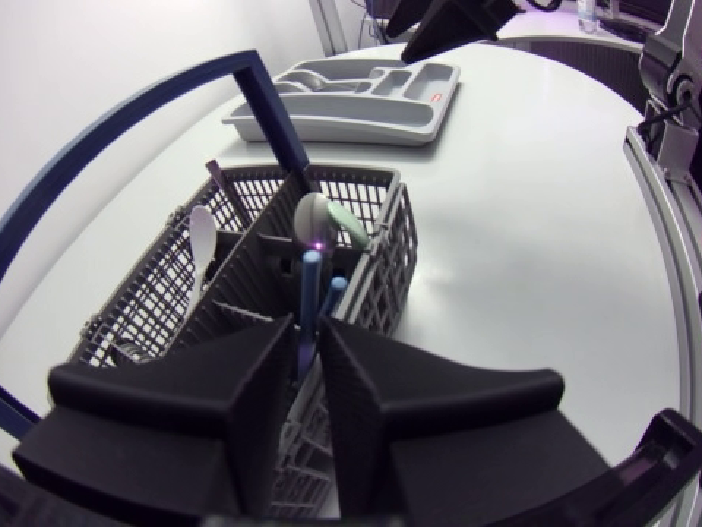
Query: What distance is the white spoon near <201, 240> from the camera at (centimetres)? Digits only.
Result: 20.3
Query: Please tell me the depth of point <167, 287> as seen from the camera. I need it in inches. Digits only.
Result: 8.2
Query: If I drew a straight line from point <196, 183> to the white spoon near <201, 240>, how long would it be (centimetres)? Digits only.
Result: 33.5
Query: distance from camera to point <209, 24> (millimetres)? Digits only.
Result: 661
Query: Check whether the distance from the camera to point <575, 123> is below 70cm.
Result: Yes
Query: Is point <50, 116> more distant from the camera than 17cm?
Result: Yes
